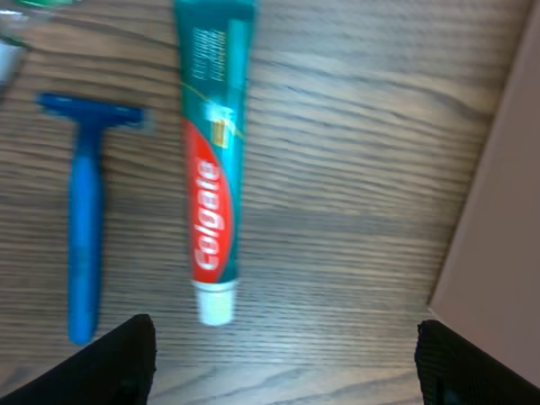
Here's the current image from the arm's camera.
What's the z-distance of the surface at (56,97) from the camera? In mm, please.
Roughly 149 mm.

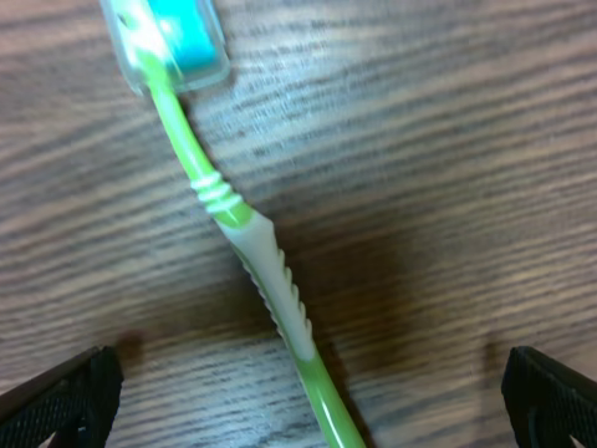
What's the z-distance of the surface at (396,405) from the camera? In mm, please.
Roughly 113 mm.

